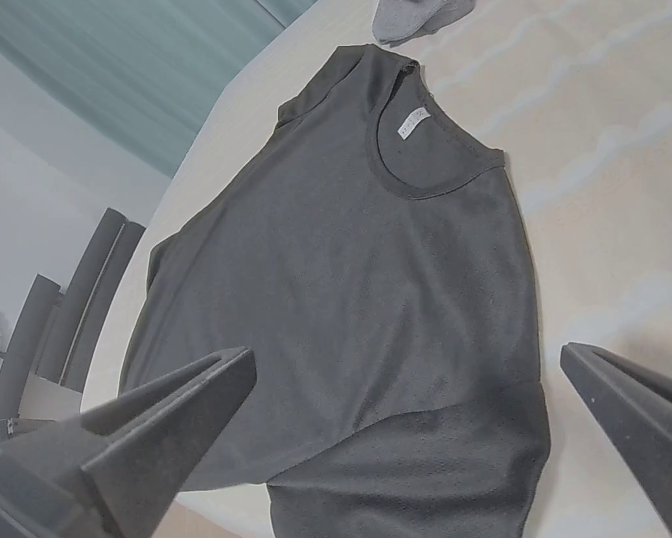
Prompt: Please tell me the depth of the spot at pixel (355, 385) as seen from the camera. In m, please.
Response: 0.195 m

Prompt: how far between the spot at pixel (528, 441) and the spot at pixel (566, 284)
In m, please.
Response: 0.070 m

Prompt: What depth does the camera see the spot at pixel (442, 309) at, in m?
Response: 0.174 m

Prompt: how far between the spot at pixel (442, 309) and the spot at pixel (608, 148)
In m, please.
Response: 0.125 m

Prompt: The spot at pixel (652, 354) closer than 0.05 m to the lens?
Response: no

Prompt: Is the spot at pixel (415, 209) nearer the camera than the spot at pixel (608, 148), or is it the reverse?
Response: the spot at pixel (608, 148)

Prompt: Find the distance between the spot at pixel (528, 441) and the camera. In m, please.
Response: 0.114 m

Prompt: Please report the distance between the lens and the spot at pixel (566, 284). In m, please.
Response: 0.133 m

